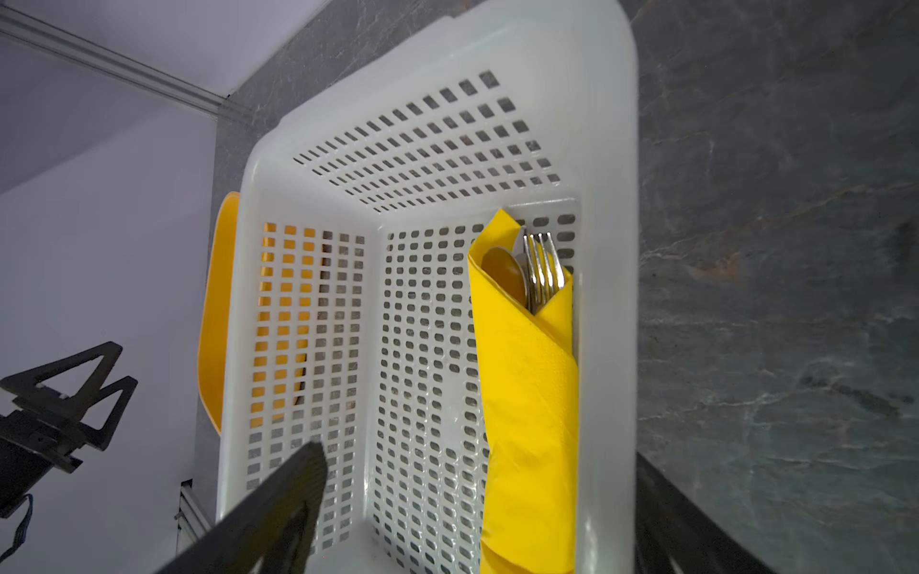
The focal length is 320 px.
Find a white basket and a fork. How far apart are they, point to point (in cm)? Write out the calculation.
White basket: pixel (489, 118), depth ≈ 14.6 cm
Fork: pixel (543, 268), depth ≈ 18.9 cm
Difference in the image plane ≈ 7.2 cm
Depth difference = 18.9 − 14.6 = 4.3 cm
Straight-line distance = √(difference in the image plane² + depth difference²) = √(7.2² + 4.3²) = 8.4 cm
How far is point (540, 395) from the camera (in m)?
0.17
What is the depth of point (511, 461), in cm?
18.7
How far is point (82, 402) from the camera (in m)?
0.32
